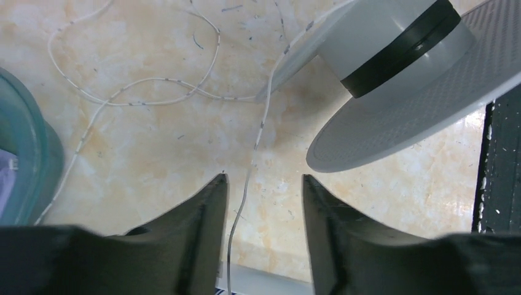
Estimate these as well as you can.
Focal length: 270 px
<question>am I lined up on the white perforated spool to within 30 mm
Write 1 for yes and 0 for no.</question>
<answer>0</answer>
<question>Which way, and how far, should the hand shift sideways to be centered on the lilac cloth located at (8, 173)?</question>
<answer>About 226 mm left, I think.</answer>
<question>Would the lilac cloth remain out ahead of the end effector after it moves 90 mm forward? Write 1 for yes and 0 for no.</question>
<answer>0</answer>
